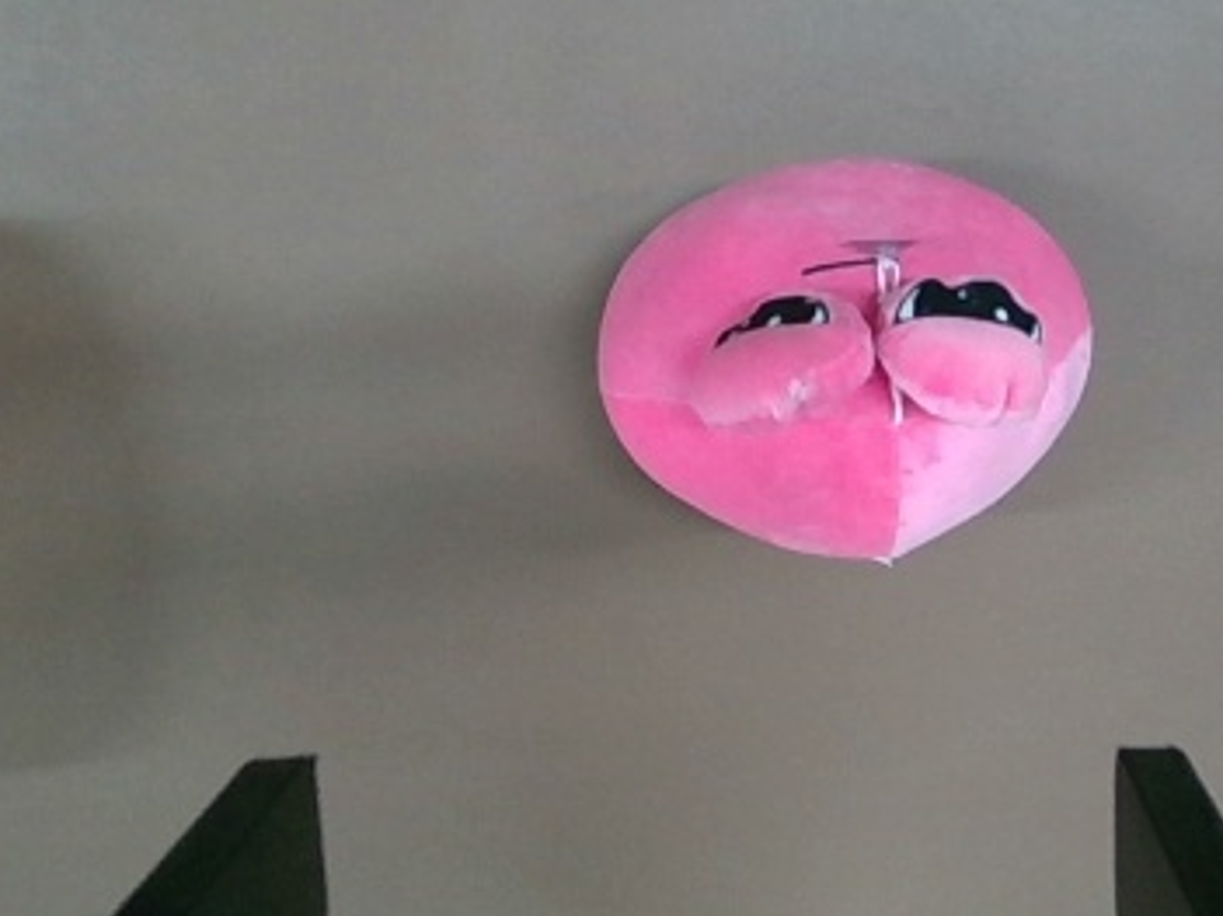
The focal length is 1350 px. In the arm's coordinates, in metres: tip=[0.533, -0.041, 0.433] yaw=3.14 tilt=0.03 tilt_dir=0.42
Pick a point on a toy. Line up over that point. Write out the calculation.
Toy: at (844, 343)
Where the gripper would land: (785, 382)
Error right in the image ≈ 0.018 m
Error up in the image ≈ 0.009 m
Image right, in the arm's axes = (cos(yaw), sin(yaw)) = (cos(3.14), sin(3.14)) = (-1.000, 0.002)
Image up, in the arm's axes = (-sin(yaw), cos(yaw)) = (-0.002, -1.000)
Move = error right × image right + error up × image up = 0.018 × (-1.000, 0.002) + 0.009 × (-0.002, -1.000) = (-0.018, -0.009) m
Target = tip + move = (0.533, -0.041) + (-0.018, -0.009) = (0.515, -0.050) m
Length of the move = √((-0.018)² + (-0.009)²) = 0.02012 m
Lined up before the move (within 0.02 m)? 0.02012 ≥ 0.02, so no
